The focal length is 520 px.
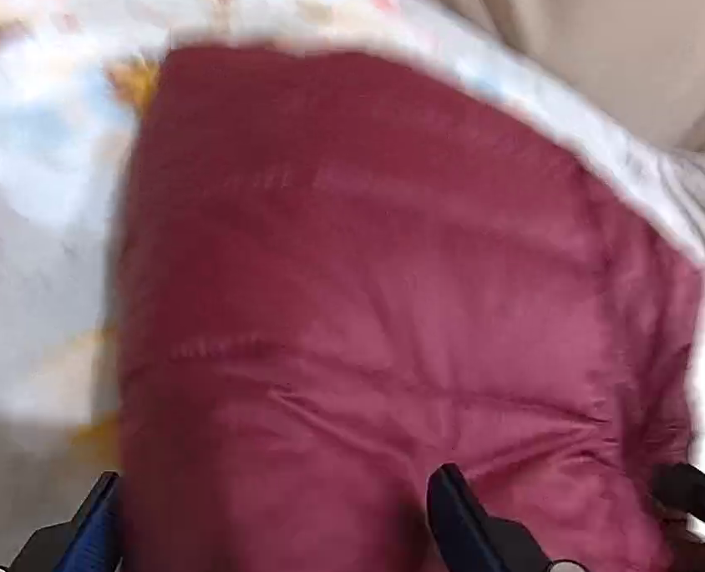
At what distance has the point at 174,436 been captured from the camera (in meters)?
0.107

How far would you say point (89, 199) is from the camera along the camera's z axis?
230mm

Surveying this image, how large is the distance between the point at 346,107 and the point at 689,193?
67.2 centimetres

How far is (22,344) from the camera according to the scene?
169 mm

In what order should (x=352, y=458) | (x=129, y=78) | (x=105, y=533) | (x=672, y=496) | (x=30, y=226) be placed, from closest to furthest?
(x=105, y=533)
(x=352, y=458)
(x=672, y=496)
(x=30, y=226)
(x=129, y=78)

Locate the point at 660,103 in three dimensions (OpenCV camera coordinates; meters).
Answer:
(0.448, -0.270, 0.614)

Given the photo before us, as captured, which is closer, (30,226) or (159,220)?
(159,220)

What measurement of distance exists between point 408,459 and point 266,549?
43mm

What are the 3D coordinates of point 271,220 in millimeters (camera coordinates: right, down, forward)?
(-22, -18, 142)

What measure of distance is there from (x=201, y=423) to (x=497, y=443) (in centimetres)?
8.5

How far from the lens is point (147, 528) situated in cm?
9.7

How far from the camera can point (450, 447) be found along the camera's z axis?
13.3cm

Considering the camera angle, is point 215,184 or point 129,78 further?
point 129,78

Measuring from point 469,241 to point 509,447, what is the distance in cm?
6.5

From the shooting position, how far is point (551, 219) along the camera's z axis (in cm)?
19.0

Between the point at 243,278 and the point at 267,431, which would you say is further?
the point at 243,278

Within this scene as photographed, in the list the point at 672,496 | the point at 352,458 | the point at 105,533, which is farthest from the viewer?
the point at 672,496

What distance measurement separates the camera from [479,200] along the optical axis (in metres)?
0.174

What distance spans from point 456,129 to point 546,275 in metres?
0.063

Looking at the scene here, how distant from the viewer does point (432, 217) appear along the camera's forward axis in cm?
16.0

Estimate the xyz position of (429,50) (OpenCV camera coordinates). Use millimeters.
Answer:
(78, -222, 449)

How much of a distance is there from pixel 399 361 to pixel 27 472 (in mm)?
129

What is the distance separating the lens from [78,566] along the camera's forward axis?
74 mm
